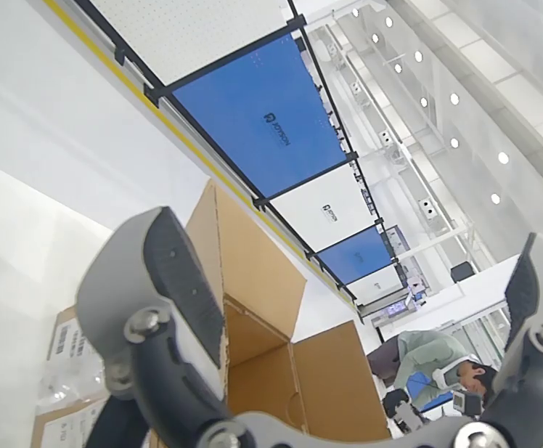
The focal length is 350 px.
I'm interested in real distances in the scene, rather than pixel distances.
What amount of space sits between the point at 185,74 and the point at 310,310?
2454 millimetres

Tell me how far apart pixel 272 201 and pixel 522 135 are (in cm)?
458.3

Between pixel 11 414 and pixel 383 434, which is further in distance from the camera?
pixel 383 434

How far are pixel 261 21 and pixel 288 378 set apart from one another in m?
2.189

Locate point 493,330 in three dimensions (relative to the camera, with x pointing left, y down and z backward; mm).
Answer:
(-4192, 2077, -5923)

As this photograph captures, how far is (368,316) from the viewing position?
5887 mm

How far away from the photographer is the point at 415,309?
19.123 feet

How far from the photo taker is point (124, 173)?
1.917 metres

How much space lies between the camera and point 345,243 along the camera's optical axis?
14.237 feet

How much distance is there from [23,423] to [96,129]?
1.722m

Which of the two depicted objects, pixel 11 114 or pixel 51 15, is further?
pixel 51 15

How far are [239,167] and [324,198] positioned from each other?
0.964 metres

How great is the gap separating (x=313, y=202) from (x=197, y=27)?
195.3 centimetres

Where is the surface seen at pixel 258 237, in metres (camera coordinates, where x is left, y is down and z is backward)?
(0.019, 0.021, -0.566)

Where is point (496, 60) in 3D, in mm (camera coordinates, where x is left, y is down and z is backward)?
(-3792, -2833, -5191)

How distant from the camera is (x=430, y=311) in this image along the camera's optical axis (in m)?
5.523

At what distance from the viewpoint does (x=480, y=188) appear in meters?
6.493

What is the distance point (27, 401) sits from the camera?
0.390m

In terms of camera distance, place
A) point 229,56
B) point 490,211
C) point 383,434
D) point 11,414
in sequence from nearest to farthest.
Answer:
1. point 11,414
2. point 383,434
3. point 229,56
4. point 490,211

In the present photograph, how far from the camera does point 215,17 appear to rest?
83.76 inches

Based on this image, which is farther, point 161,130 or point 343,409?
point 161,130

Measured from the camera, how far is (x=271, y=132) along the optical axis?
2.875 meters

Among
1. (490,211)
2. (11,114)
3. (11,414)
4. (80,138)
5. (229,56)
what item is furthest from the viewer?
(490,211)
